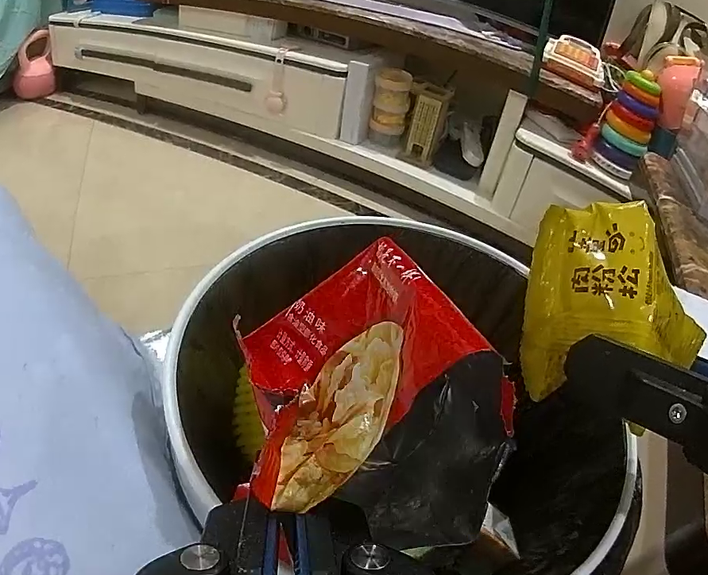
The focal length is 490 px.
trash bin position in the image:
[192, 326]
